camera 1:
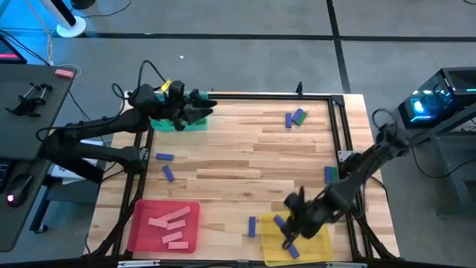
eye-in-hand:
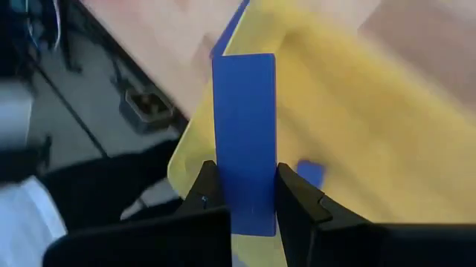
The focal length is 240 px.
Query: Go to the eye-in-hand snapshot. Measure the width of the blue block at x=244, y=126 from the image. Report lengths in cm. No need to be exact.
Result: 2
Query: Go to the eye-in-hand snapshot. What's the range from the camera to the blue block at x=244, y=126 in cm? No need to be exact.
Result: 9
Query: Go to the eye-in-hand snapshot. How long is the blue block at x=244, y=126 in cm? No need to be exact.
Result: 7
